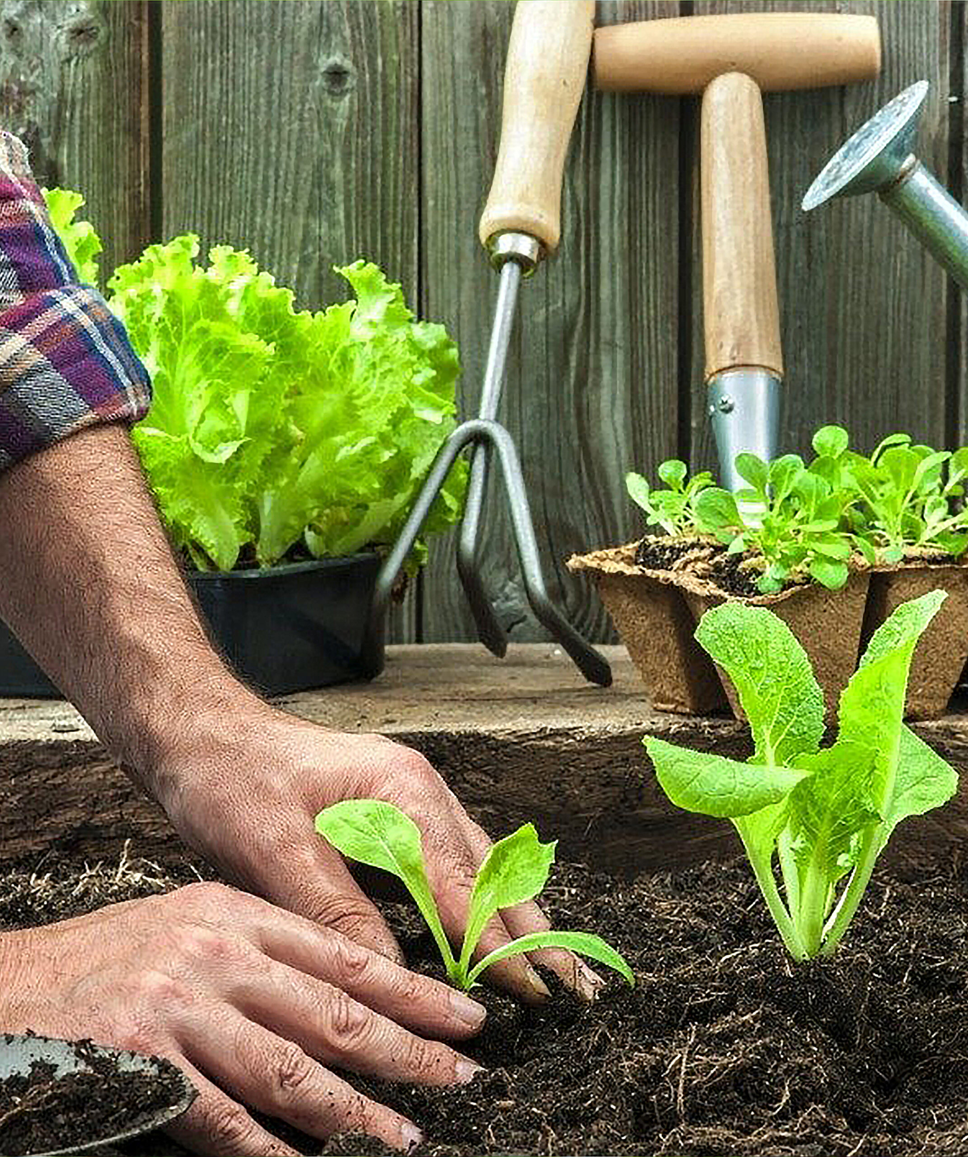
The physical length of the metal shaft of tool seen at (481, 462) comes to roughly 16.2 centimetres.
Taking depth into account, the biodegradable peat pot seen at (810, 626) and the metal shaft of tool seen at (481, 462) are 19.0 centimetres apart.
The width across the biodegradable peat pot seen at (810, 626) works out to 6.2 centimetres.
